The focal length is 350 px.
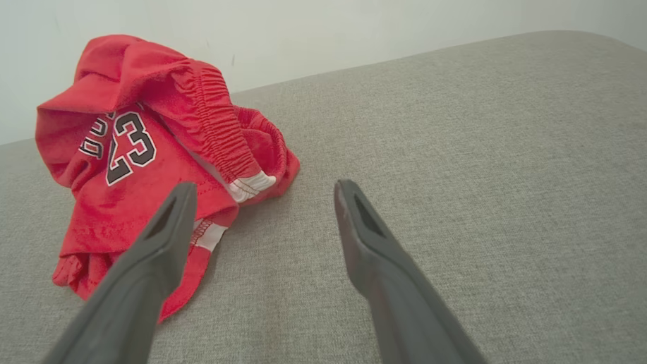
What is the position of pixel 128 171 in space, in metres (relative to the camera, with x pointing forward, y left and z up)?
(0.185, 0.112, 0.007)

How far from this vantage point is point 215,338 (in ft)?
0.57

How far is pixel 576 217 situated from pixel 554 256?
32mm

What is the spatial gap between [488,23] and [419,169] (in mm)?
453

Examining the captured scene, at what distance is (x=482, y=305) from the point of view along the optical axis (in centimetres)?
17.3

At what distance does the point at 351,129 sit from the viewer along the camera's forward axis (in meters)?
0.30

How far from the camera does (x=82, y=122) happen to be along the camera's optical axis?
188mm

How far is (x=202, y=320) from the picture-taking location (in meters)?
0.18

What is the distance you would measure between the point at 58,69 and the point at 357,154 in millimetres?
605

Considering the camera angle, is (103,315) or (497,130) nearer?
(103,315)

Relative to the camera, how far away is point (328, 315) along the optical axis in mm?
177

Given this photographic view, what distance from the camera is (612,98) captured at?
29.0 cm

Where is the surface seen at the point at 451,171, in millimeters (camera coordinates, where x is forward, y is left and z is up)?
(242, -85, 8)

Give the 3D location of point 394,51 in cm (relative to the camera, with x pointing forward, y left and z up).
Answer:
(59.1, -11.7, 21.7)

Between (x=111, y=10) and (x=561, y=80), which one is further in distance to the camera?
(x=111, y=10)

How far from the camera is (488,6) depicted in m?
0.56

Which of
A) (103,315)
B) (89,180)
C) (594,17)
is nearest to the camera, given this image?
(103,315)

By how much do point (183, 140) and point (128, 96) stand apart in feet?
0.12

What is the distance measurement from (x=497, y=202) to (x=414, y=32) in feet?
1.45

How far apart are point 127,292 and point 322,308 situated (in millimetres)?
128

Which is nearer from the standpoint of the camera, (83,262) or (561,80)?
(83,262)

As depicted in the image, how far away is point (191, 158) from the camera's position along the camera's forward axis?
188mm

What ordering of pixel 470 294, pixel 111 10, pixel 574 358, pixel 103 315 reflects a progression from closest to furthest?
pixel 103 315
pixel 574 358
pixel 470 294
pixel 111 10
